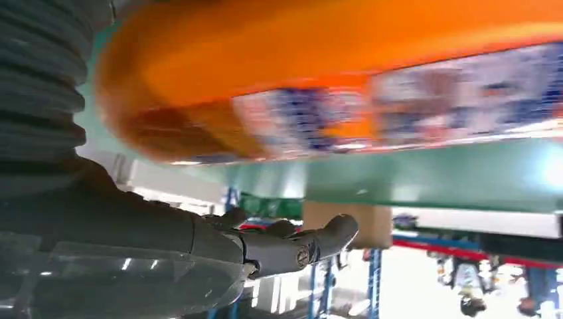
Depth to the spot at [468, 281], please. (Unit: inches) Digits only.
116.7
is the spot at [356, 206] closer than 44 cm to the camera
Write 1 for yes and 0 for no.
0
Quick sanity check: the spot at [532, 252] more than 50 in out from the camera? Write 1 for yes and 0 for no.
0
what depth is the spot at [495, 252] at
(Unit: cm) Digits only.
72.6
